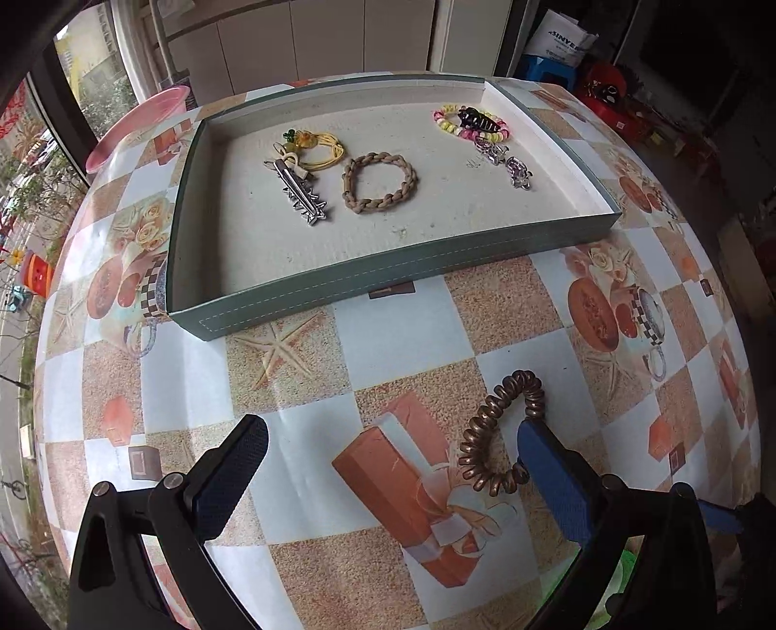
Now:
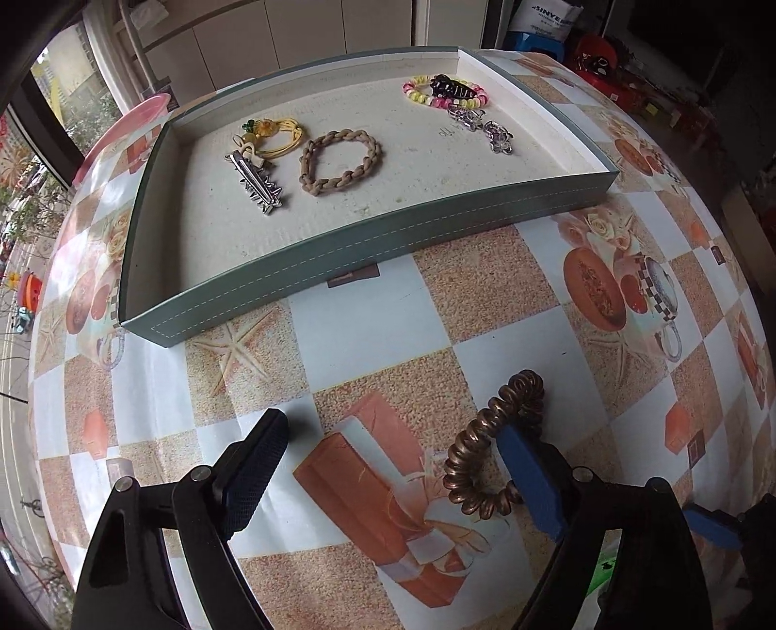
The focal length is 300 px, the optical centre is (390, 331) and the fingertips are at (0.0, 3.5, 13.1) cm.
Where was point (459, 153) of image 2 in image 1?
[484, 186]
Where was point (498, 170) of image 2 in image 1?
[517, 204]
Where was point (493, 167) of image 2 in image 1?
[513, 201]
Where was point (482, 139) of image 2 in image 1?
[504, 174]
